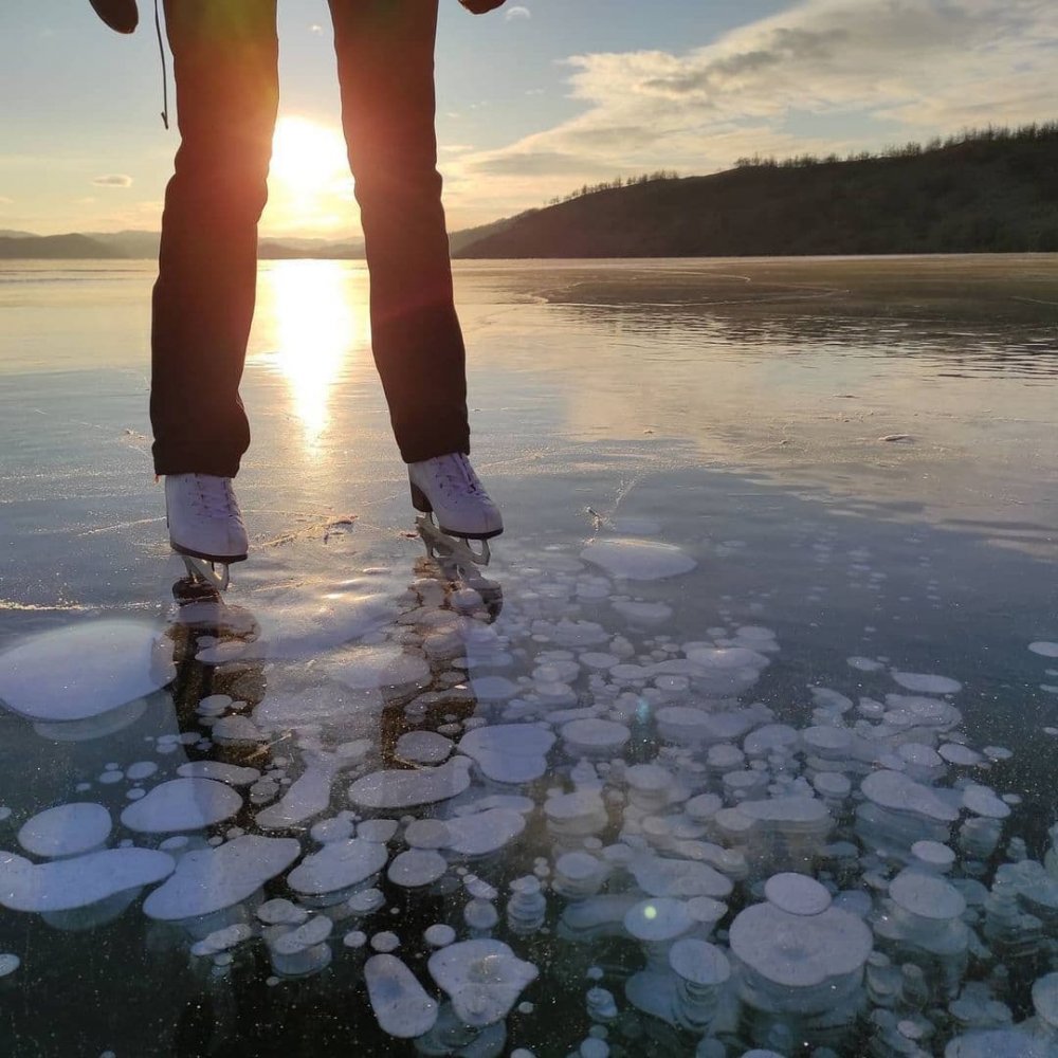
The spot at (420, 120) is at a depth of 170.1 cm.
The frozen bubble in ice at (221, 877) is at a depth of 107.0 cm.
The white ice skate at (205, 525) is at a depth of 156.5 cm.
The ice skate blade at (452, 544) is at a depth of 168.1 cm.
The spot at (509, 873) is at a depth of 107.6 cm.
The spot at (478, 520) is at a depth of 164.3 cm.
